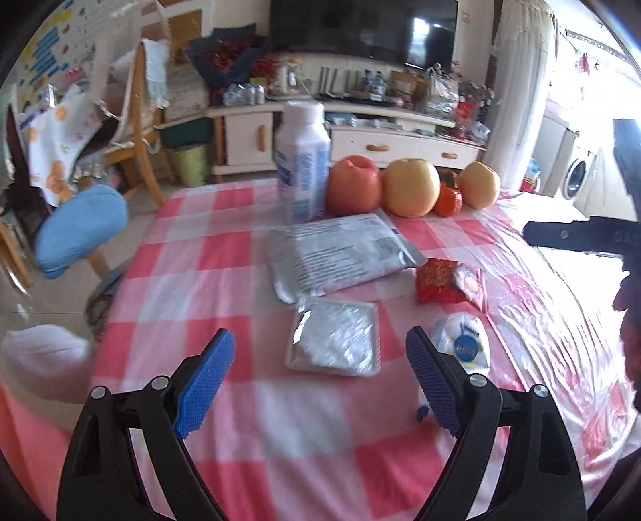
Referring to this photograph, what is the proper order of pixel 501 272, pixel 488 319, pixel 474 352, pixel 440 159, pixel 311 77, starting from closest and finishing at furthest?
pixel 474 352 < pixel 488 319 < pixel 501 272 < pixel 311 77 < pixel 440 159

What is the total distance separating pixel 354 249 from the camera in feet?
0.75

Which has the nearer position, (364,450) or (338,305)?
(364,450)

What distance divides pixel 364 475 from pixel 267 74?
1548 millimetres

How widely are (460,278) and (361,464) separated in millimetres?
176

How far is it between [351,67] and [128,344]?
1688mm

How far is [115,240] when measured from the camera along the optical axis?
92.6 centimetres

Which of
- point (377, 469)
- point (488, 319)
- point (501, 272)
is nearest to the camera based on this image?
point (377, 469)

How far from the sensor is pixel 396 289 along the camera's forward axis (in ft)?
0.73

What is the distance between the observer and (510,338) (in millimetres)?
182

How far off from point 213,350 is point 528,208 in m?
0.63

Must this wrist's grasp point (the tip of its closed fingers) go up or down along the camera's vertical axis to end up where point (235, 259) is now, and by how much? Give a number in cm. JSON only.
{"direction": "up", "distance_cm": 4.0}

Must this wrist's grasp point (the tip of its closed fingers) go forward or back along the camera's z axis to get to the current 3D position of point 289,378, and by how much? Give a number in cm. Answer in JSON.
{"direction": "forward", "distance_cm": 2.7}

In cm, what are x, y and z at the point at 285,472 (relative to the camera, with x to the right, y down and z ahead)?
(-2.3, 12.6, 10.9)

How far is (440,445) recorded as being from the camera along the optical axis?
121 mm

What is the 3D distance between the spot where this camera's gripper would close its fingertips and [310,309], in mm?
56

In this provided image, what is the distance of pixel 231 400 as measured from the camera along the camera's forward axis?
5.54 inches

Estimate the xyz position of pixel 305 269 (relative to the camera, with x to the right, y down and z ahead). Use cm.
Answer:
(-1.4, 0.4, 21.2)

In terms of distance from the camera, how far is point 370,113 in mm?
1158

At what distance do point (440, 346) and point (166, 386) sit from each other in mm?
174

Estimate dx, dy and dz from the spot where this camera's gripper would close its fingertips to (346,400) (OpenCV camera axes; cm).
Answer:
(1.6, 5.6, 1.7)

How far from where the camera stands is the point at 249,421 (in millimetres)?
132

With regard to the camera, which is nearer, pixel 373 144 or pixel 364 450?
pixel 364 450

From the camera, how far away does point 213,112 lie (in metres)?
0.97

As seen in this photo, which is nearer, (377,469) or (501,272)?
(377,469)

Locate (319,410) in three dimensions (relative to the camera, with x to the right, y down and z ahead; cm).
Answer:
(-0.2, 9.5, 14.2)

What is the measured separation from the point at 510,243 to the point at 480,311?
17.6cm
